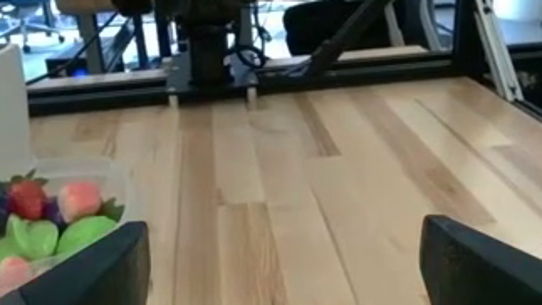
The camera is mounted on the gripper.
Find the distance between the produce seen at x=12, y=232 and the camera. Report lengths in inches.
14.4
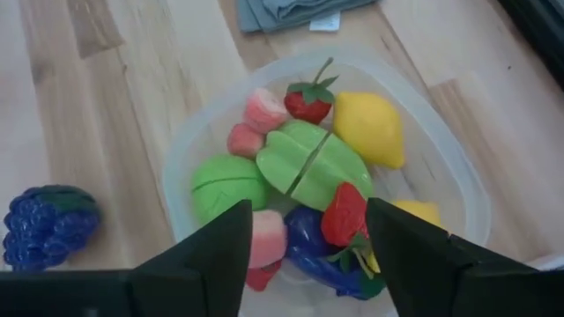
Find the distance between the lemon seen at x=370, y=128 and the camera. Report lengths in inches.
7.1
